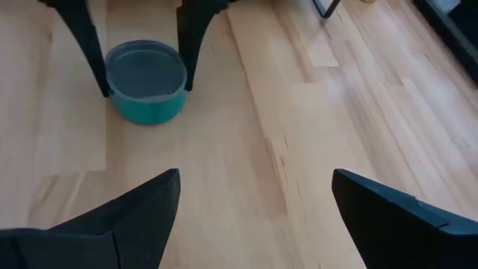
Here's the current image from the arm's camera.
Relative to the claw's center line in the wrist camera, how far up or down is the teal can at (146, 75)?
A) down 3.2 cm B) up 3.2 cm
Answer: B
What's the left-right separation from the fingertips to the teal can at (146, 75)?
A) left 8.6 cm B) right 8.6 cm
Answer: A
